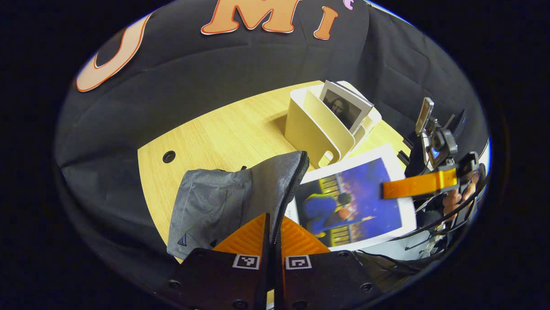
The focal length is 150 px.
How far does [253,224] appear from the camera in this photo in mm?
113

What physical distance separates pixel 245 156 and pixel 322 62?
76.4 centimetres

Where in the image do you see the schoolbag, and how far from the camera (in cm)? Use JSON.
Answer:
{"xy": [217, 205], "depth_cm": 32.7}

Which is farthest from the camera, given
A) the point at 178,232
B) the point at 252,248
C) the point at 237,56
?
the point at 237,56

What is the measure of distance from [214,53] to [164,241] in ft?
2.278

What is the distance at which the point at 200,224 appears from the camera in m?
0.286

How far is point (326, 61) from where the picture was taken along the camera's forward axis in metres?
0.676

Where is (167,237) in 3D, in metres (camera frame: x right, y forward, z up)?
(-0.309, 0.265, -0.270)

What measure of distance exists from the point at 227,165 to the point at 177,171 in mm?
178

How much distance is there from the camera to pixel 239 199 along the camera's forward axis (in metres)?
0.335

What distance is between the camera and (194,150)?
460 mm

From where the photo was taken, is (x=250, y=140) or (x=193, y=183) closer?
(x=193, y=183)

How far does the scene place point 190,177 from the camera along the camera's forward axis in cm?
36.2

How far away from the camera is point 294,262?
60 mm

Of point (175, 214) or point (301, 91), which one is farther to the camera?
point (301, 91)

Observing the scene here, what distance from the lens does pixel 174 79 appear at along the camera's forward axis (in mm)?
337

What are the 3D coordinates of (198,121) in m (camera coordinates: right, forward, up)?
(-0.324, 0.547, 0.163)

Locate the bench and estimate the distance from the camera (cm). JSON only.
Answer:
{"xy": [217, 132], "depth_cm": 51.9}

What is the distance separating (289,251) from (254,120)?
557mm
